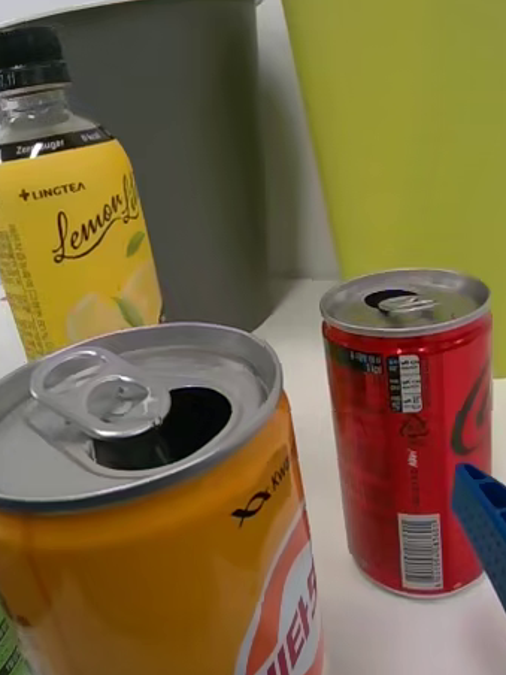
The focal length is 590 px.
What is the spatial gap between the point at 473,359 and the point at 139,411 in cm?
11.4

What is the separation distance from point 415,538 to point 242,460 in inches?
5.39

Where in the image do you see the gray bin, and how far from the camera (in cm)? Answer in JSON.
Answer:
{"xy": [188, 136], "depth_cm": 35.4}

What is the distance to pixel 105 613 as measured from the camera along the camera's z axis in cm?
7.7

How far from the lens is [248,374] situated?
9.6 centimetres

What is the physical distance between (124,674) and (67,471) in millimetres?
29

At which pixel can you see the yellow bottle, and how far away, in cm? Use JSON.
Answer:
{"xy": [66, 232], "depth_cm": 21.5}

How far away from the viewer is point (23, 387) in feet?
0.329

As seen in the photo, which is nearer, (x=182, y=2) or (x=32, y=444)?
(x=32, y=444)

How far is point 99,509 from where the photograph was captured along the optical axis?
7.1cm

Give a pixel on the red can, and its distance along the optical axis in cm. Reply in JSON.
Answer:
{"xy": [408, 429], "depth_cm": 17.7}

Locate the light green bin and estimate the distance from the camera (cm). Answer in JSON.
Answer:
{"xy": [464, 121], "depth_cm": 27.2}

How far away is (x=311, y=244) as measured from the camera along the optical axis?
0.515 metres

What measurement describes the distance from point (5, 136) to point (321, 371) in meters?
0.229

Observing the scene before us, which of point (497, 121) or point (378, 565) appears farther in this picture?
point (497, 121)

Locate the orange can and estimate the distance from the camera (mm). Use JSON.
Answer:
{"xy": [152, 553], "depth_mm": 74}

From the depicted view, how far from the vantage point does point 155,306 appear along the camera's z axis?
0.252 m

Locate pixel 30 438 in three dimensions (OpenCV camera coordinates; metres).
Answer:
(-0.033, 0.015, 0.087)

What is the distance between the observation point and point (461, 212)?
11.57 inches

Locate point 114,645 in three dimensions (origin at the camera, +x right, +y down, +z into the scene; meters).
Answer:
(-0.019, 0.041, 0.079)

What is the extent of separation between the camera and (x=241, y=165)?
39.1 centimetres

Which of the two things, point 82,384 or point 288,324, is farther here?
point 288,324
